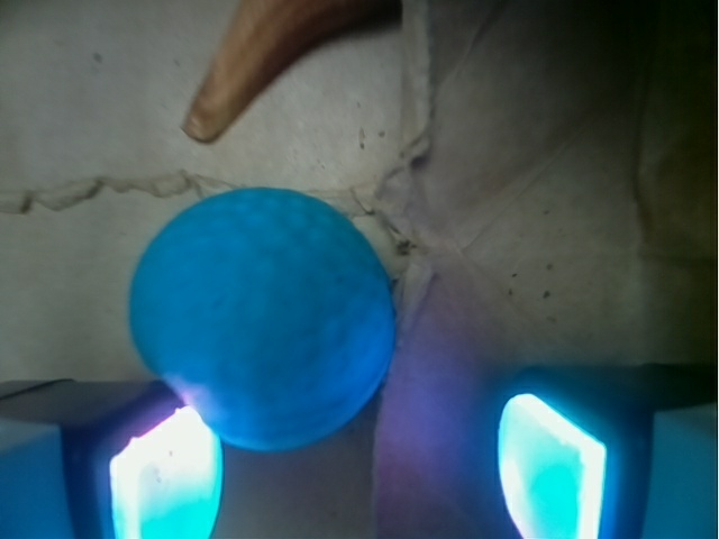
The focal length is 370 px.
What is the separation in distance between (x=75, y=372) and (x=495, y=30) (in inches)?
4.36

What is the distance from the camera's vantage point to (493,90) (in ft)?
0.228

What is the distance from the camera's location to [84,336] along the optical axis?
0.245 ft

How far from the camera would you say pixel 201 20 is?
7.0 cm

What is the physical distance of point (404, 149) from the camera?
0.233 feet

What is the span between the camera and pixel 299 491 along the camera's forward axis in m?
0.077

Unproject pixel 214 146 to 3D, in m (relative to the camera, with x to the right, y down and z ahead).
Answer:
(-0.025, -0.026, 0.073)

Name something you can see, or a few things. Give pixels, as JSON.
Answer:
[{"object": "blue ball", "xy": [262, 319]}]

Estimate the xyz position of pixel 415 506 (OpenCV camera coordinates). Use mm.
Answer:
(15, 48, 75)

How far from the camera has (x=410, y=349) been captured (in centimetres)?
7.3

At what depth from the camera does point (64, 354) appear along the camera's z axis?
0.075 metres

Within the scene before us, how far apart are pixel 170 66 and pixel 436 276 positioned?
6.8 centimetres

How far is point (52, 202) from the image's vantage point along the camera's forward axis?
7.3 cm

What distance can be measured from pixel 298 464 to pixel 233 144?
67 millimetres

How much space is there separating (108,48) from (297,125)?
42mm
